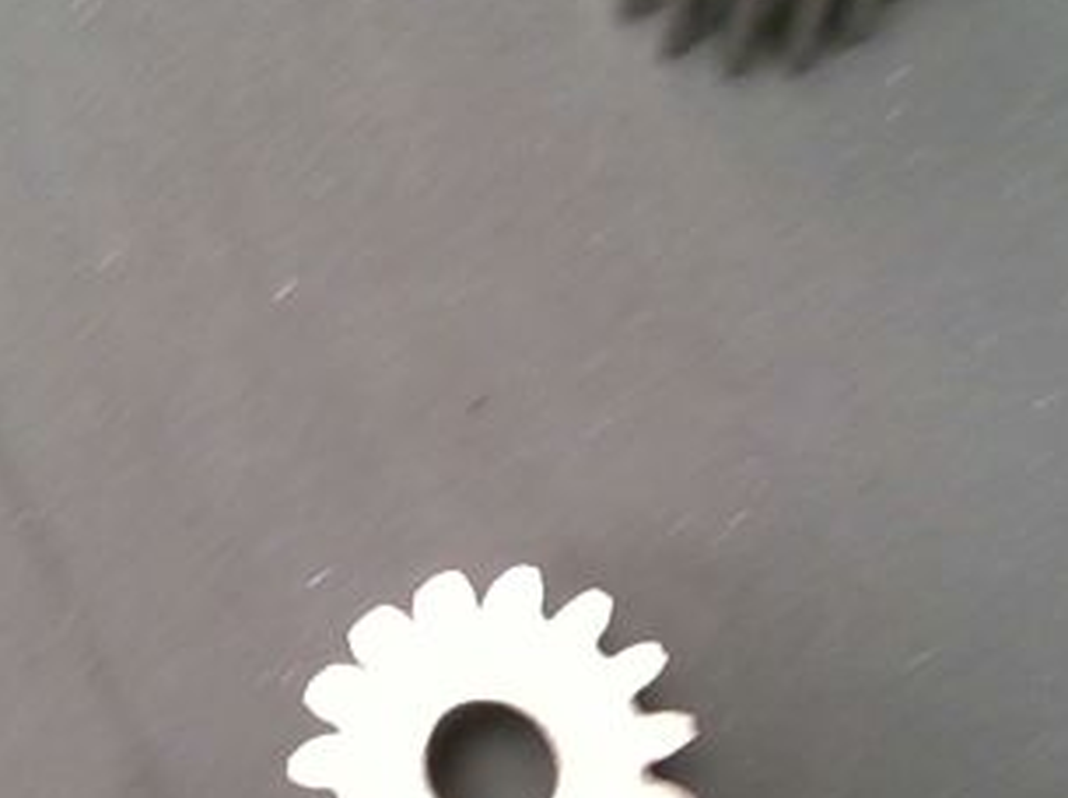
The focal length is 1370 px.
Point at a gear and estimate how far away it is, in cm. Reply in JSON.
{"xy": [439, 659], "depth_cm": 14.7}
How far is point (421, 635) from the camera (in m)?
0.148
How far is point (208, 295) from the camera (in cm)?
18.0
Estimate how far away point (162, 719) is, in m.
0.171
